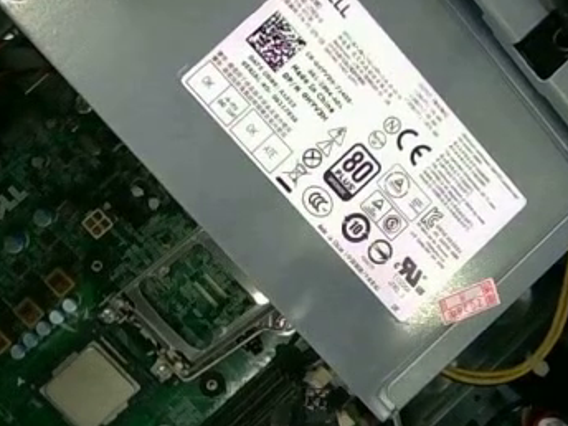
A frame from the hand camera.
Q1. I'm curious how long the white printed label at [312, 88] is. Tell me briefly.
A1. close to 7.7 centimeters

Q2. What gripper opening do I need for the white printed label at [312, 88]? Tell me briefly.
A2. roughly 4.2 centimeters

Q3. The white printed label at [312, 88] from the smooth grey metal box at [121, 33], distance? Tell me briefly.
A3. Looks like 4.5 centimeters.

Q4. Camera-to-red-and-white sticker at [466, 302] range? Tell me briefly.
A4. Approximately 15.8 centimeters.

Q5. How far away from the viewer does the white printed label at [312, 88] sit? Use a full sentence.
A5. The camera is 15.0 centimeters from the white printed label at [312, 88].

